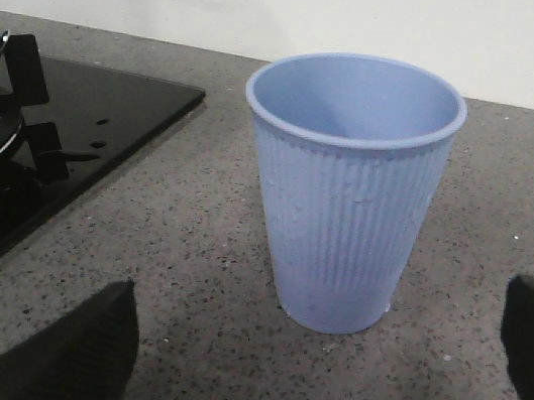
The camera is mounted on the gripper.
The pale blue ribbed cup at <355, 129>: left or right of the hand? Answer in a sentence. In this image, the pale blue ribbed cup at <355, 129> sits on the gripper's right.
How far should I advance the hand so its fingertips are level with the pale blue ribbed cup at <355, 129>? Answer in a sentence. The gripper's remaining advance to be level with the pale blue ribbed cup at <355, 129> is 0.118 meters.
